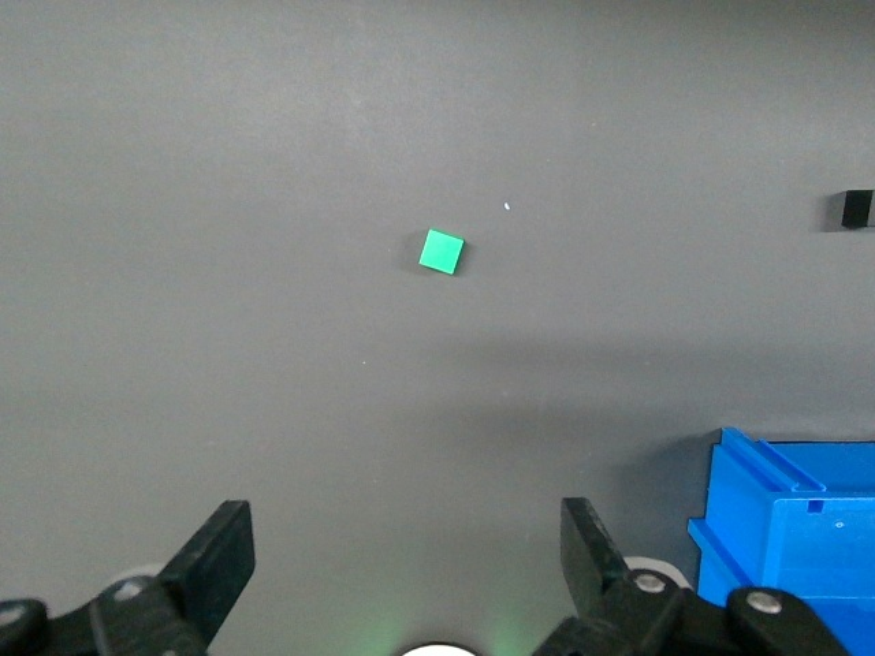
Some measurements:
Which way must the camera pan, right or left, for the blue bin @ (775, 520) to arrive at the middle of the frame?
right
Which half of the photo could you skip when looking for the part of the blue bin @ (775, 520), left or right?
left
